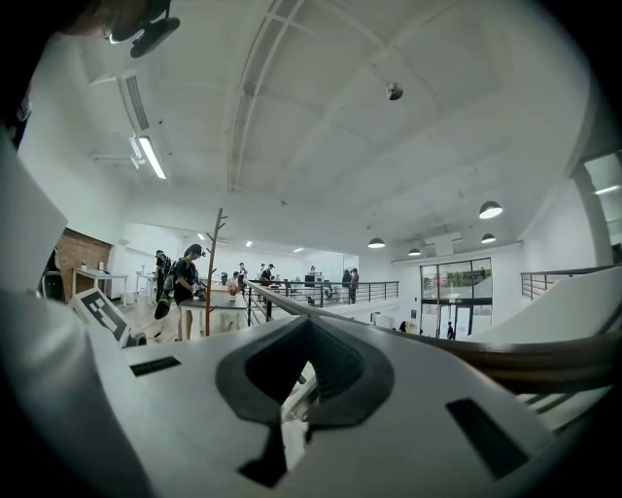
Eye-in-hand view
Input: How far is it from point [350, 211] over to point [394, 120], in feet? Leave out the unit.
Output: 9.7
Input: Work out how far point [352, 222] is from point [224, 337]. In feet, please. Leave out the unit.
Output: 16.8
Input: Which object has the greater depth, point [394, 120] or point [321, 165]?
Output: point [321, 165]
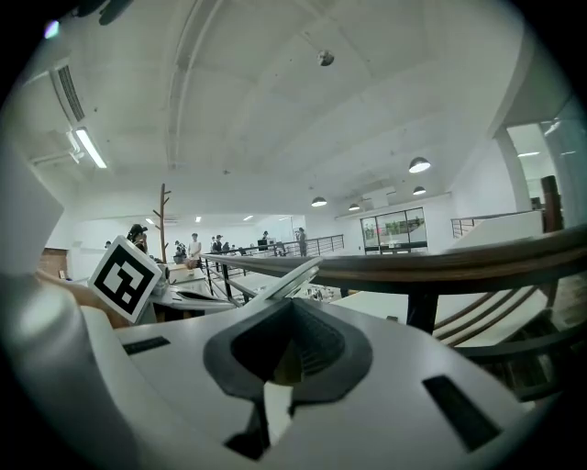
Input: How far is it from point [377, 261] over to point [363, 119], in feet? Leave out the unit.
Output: 11.5
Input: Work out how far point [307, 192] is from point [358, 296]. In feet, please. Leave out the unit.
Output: 14.3
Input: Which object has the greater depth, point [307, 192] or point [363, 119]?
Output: point [307, 192]
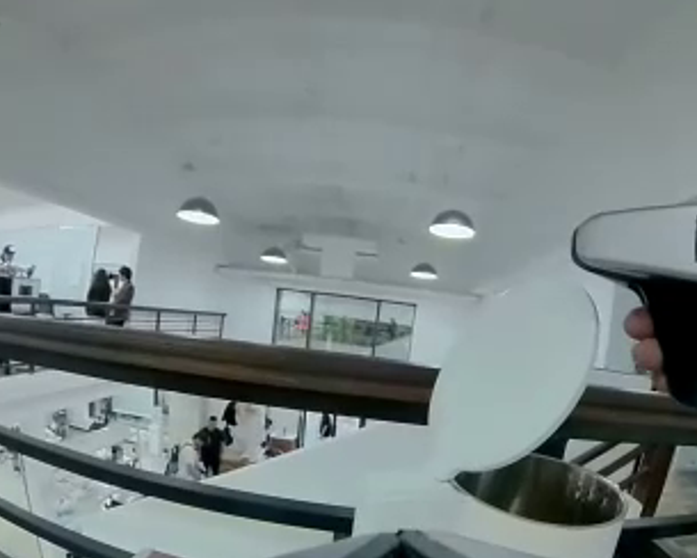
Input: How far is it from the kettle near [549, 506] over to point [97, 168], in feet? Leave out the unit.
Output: 17.4
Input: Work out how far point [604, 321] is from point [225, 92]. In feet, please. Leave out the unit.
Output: 14.6
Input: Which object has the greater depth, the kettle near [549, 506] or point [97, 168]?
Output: point [97, 168]
